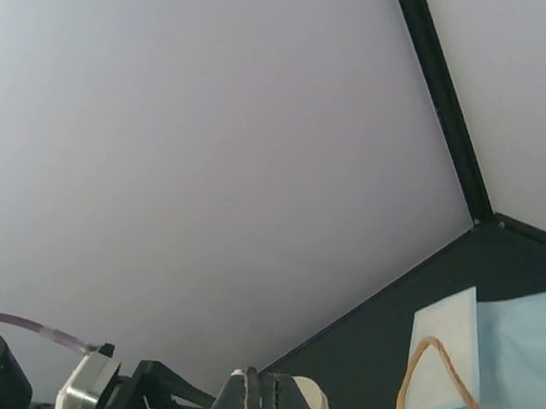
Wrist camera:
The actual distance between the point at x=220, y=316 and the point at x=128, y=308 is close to 0.159 meters.
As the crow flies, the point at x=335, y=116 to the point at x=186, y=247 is 0.327 meters.
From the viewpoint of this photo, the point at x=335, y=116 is 0.823 meters away.
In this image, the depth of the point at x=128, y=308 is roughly 0.788 meters.
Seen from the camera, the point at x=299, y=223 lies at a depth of 0.853 meters.
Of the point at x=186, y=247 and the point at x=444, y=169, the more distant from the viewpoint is the point at x=444, y=169.
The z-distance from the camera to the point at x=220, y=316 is 0.849 meters.
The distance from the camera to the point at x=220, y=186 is 0.786 meters.
